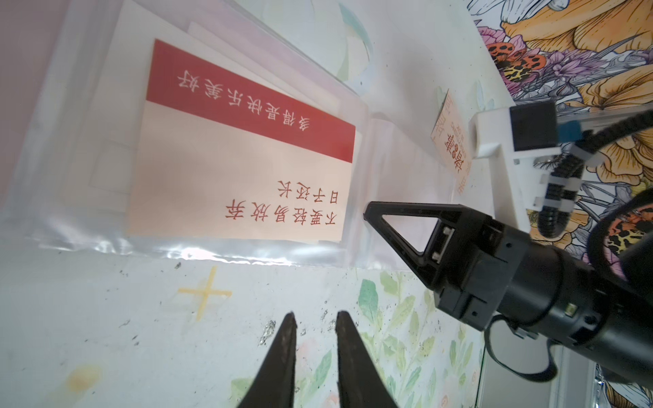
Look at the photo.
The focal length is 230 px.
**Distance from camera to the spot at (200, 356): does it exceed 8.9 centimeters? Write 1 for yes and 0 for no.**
1

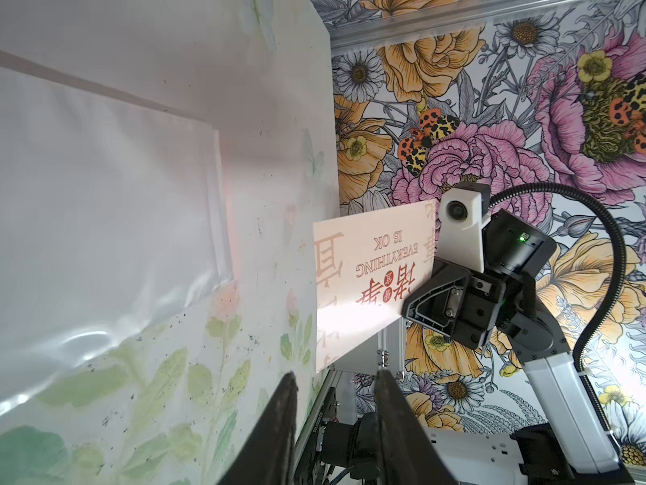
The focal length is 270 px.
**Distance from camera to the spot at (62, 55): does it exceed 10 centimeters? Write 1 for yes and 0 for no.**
1

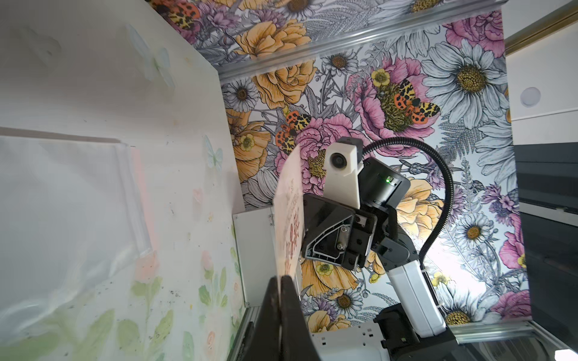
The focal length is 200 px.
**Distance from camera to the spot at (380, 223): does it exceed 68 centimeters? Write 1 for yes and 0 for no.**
0

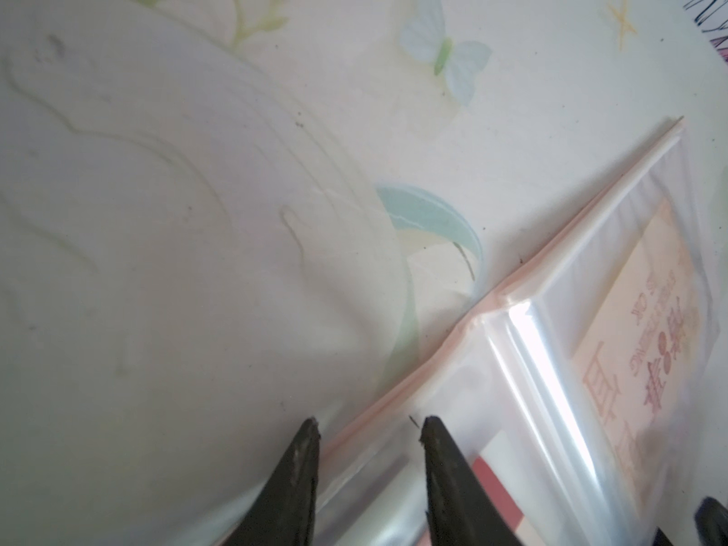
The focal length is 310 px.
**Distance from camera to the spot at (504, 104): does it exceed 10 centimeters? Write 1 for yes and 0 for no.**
1

